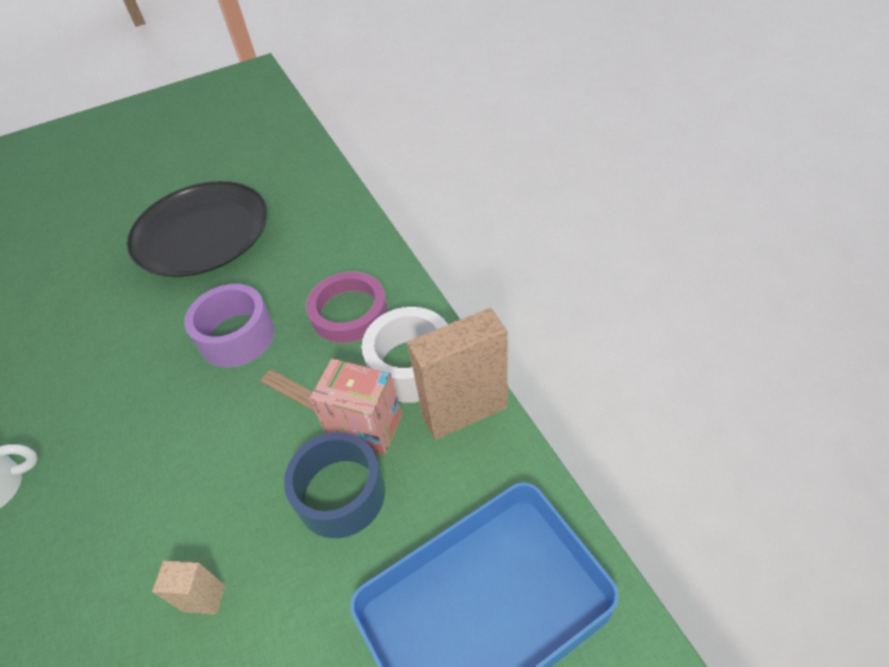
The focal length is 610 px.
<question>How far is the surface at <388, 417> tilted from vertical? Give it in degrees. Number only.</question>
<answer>0</answer>
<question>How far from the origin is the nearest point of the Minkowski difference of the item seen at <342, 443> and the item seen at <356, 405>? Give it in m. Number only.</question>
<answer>0.009</answer>
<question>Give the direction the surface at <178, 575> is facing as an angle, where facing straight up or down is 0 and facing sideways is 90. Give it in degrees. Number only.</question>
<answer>0</answer>
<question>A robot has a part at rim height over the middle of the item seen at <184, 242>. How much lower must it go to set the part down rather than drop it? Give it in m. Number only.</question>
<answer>0.019</answer>
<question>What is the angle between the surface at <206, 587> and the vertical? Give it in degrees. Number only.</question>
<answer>0</answer>
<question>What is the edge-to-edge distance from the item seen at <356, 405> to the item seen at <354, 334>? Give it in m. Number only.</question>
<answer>0.088</answer>
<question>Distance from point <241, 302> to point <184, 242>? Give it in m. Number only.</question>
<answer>0.190</answer>
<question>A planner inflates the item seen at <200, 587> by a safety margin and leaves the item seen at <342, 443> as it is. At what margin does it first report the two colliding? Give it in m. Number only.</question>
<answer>0.090</answer>
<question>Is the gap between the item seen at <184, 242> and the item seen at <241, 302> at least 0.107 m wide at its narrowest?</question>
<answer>nope</answer>
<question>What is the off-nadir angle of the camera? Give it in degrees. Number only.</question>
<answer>39</answer>
